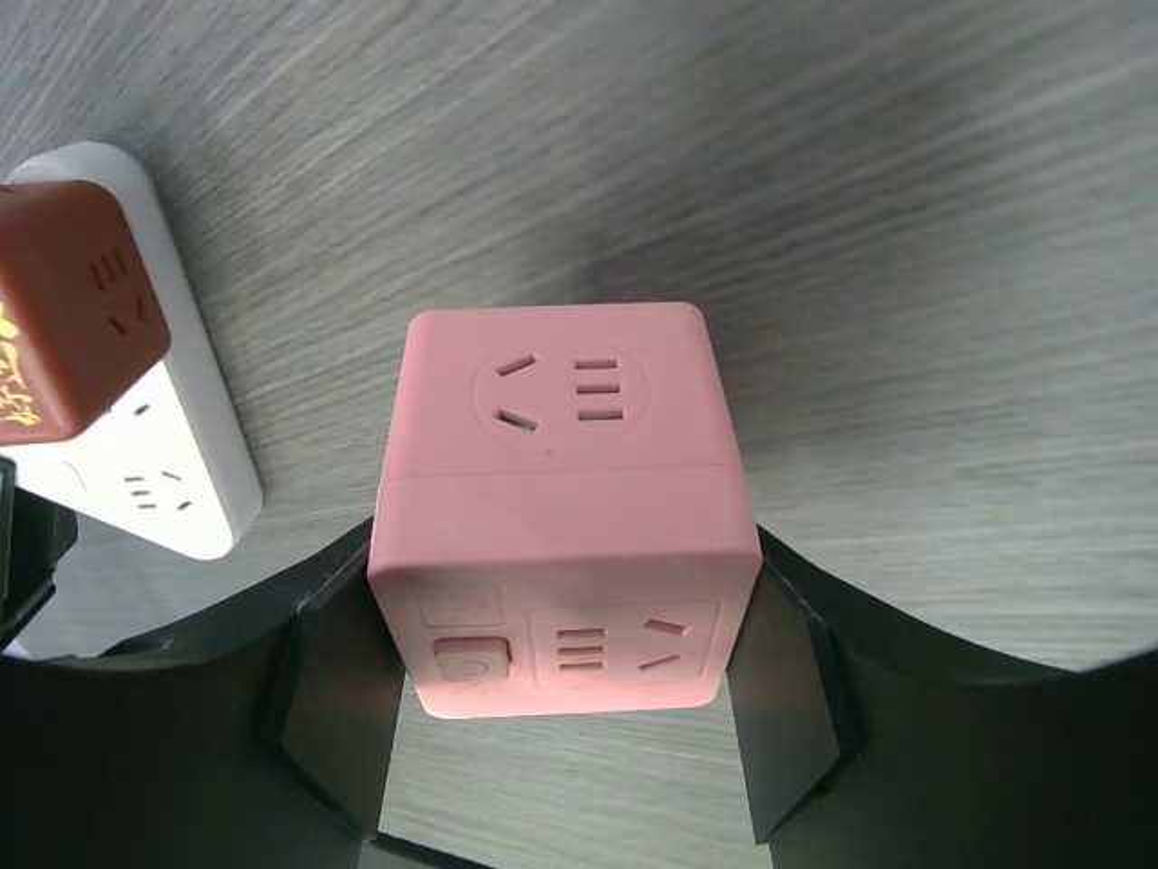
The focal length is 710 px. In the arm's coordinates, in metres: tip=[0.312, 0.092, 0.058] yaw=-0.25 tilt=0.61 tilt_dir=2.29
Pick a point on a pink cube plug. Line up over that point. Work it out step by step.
Pink cube plug: at (565, 489)
Spot straight below the gripper: (568, 519)
Offset right in the image ~ 0.016 m
Offset up in the image ~ 0.030 m
Image right, in the arm's axes = (cos(yaw), sin(yaw)) = (cos(-0.25), sin(-0.25)) = (0.969, -0.247)
Image up, in the arm's axes = (-sin(yaw), cos(yaw)) = (0.247, 0.969)
Move = offset right * image right + offset up * image up = 0.016 * (0.969, -0.247) + 0.030 * (0.247, 0.969) = (0.023, 0.025) m
New position = tip + move = (0.312, 0.092) + (0.023, 0.025) = (0.335, 0.117) m
Length of the move = sqrt(0.023**2 + 0.025**2) = 0.034 m
Lined up already (within 0.02 m)? 0.034 >= 0.02, so no
